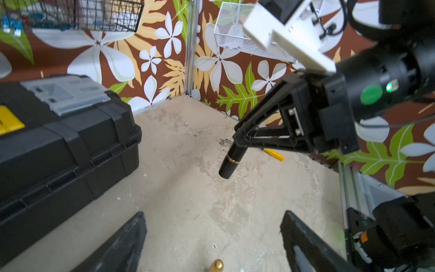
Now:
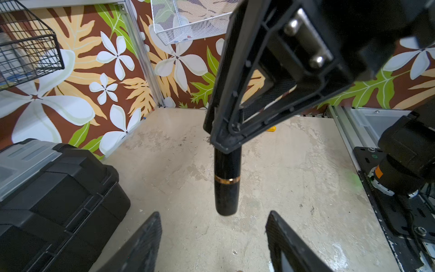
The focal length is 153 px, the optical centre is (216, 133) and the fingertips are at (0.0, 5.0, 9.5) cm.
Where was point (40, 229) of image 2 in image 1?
[77, 150]
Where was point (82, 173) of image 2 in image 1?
[120, 121]
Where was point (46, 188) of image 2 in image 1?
[93, 121]
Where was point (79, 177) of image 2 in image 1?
[117, 124]
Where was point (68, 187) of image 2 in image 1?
[107, 128]
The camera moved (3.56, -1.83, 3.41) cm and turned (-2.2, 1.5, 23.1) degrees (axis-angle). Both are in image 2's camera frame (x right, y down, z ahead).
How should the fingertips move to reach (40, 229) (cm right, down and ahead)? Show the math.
Match in image 1: (77, 150)
Lens distortion: small
Without the rotation = (77, 150) rotated by (2.2, -1.5, -23.1) degrees = (88, 199)
Disparity in x = 88 - 40 = 48 px
Pixels from centre = 88 - 216 = -128 px
Depth = (focal length · move right - pixels from centre · move ahead) / disparity = (153 · 3.56 - (-128) · 3.41) / 48 = (544.68 - (-436.48)) / 48 = 981.16 / 48 = 20.4 cm
Right of the camera ≈ -23.5 cm
Down from the camera ≈ 12.0 cm
From the fingertips = (right, down, depth) - fingertips = (-23.5, 12.0, 20.4) - (0.0, 5.0, 9.5) = (-23.5, 7.0, 10.9) cm
If I closed now, would that point be between the fingertips? no
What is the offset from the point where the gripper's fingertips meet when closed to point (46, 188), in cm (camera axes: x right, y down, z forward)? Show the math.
Match in image 1: (93, 121)
Lens distortion: small
Without the rotation = (93, 121) rotated by (2.2, -1.5, -23.1) degrees = (91, 166)
Disparity in x = 91 - 46 = 45 px
Pixels from centre = 91 - 216 = -125 px
Depth = (focal length · move right - pixels from centre · move ahead) / disparity = (153 · 3.56 - (-125) · 3.41) / 45 = (544.68 - (-426.25)) / 45 = 970.93 / 45 = 21.6 cm
Right of the camera ≈ -24.1 cm
Down from the camera ≈ 7.4 cm
From the fingertips = (right, down, depth) - fingertips = (-24.1, 7.4, 21.6) - (0.0, 5.0, 9.5) = (-24.1, 2.4, 12.1) cm
If I closed now, would that point be between the fingertips? no
